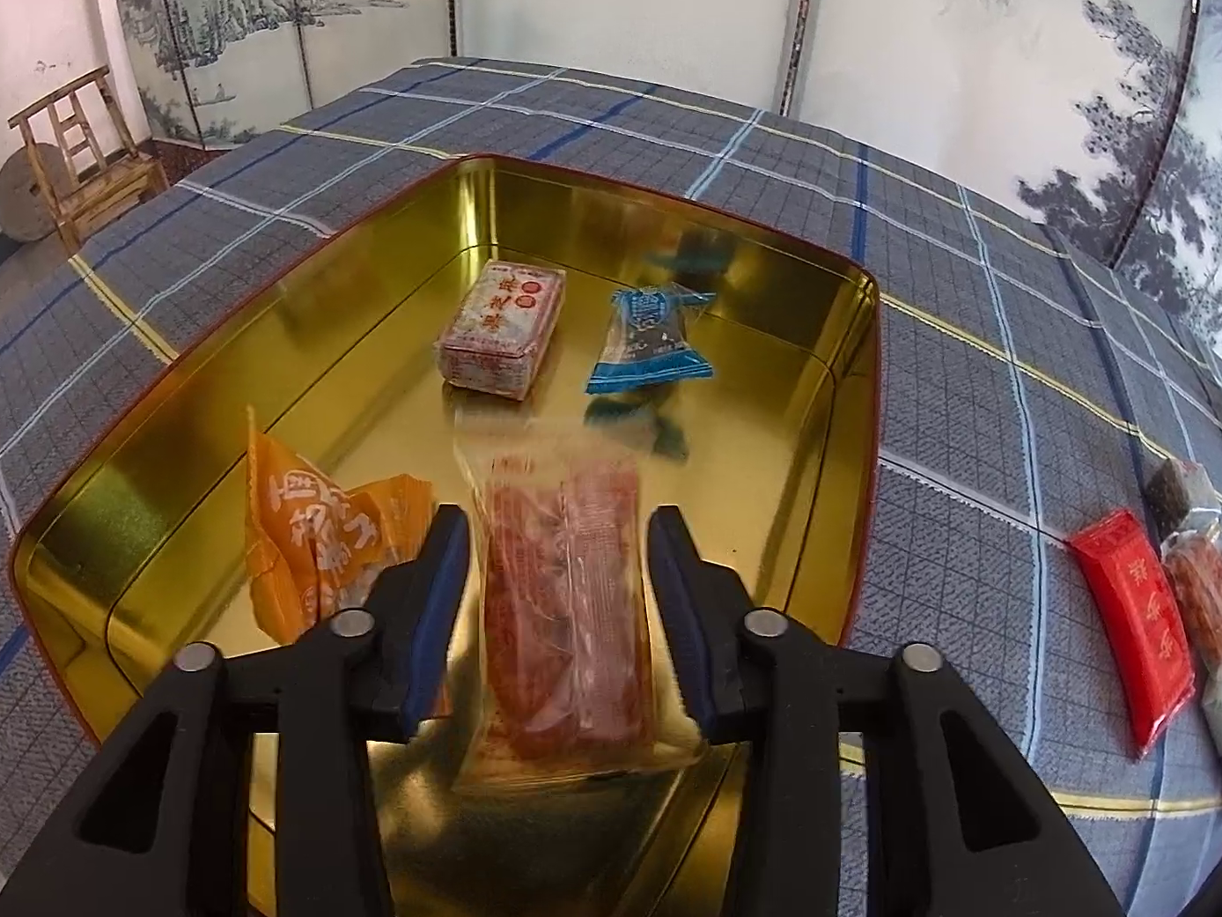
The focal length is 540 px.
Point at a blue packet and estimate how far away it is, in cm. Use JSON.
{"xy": [644, 342], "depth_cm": 18.3}
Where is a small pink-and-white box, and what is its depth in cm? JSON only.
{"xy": [504, 332], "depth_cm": 17.7}
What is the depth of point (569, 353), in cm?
20.8
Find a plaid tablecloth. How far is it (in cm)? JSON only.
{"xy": [947, 329], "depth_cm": 23.0}
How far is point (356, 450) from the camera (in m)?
0.174
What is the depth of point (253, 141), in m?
0.388
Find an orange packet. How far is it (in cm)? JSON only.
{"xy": [313, 539], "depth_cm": 11.1}
